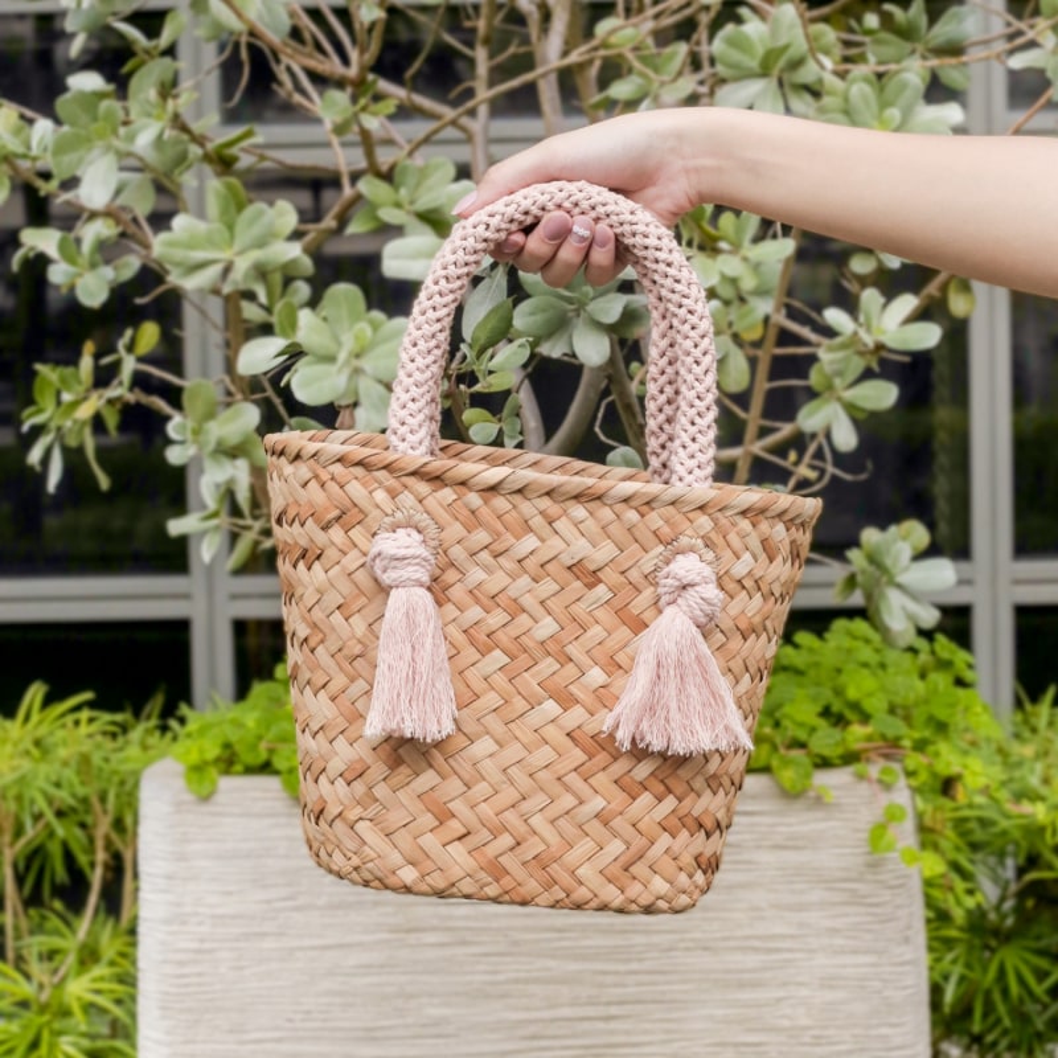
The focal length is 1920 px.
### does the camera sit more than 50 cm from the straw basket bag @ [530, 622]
yes

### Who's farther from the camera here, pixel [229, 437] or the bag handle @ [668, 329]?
Pixel [229, 437], by depth.

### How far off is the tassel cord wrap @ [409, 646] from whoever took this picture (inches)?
It's 36.9 in away.

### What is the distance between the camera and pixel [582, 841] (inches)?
Around 37.9 in.

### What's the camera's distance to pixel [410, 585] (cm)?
94.0 cm from the camera.

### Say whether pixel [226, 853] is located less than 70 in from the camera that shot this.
yes

